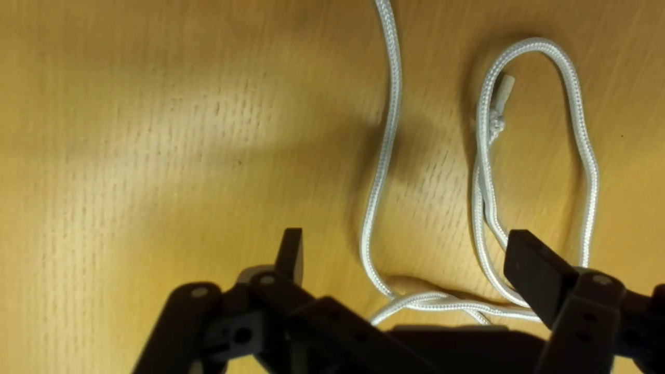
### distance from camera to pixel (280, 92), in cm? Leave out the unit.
19.8

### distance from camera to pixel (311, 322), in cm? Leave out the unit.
8.8

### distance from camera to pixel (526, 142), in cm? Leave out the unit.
21.6

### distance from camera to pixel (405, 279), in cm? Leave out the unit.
23.9

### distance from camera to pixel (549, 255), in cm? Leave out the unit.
13.1

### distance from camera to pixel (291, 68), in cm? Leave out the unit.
19.4

